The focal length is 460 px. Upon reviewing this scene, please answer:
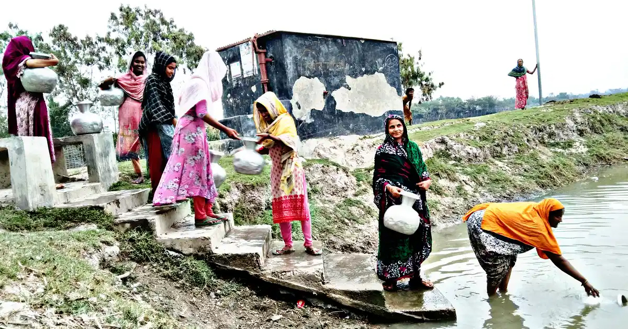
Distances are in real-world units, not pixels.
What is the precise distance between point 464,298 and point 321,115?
7473mm

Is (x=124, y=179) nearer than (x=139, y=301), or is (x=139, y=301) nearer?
(x=139, y=301)

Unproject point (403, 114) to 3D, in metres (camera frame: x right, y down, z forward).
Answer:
(2.67, -1.50, 13.91)

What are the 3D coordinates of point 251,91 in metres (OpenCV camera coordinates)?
(-1.62, -1.92, 12.12)

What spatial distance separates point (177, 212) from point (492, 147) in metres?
9.71

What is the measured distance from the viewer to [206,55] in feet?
15.4

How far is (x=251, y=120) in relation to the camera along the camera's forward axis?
1100cm

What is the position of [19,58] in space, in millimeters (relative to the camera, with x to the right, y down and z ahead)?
(-3371, -1211, 5309)

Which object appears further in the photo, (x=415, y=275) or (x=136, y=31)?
(x=136, y=31)

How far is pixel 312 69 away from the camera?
1142 cm

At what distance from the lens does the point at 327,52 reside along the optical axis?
1173 centimetres

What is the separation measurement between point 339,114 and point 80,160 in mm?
6088

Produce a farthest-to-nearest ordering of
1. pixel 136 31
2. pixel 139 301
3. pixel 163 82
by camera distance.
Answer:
pixel 136 31 > pixel 163 82 > pixel 139 301

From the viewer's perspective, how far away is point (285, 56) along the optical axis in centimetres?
1096

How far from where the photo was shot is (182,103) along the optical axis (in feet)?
15.1

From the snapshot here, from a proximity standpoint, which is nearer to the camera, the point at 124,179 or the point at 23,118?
the point at 23,118

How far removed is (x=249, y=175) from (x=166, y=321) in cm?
499

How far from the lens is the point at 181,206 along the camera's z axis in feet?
17.9

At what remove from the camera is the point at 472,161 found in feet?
38.5

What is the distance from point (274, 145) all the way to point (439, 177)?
650 centimetres

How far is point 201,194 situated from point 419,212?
7.15 ft

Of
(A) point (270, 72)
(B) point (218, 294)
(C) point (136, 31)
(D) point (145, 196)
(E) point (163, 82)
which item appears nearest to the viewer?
(B) point (218, 294)

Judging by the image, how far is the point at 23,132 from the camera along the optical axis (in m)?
5.50
